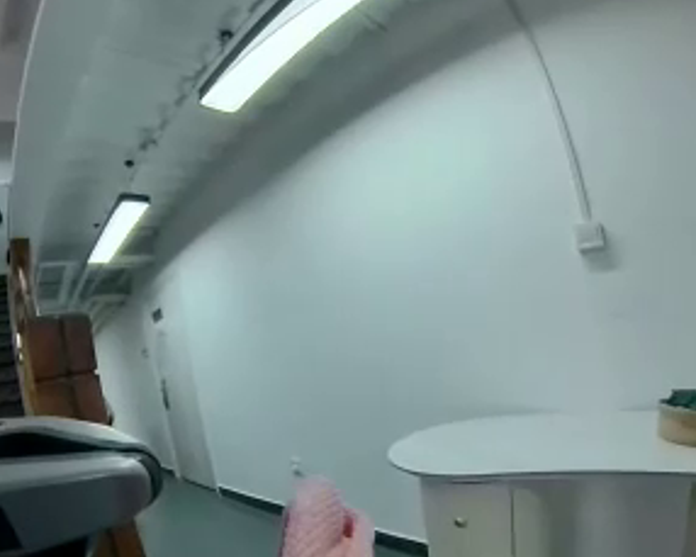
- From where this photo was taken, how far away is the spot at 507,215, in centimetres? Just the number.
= 134
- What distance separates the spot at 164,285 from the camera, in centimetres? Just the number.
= 336
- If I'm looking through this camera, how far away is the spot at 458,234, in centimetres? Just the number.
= 146
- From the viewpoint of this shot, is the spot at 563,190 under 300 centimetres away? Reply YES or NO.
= YES
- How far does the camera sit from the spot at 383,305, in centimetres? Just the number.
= 168
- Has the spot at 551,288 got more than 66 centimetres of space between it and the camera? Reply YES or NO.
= YES
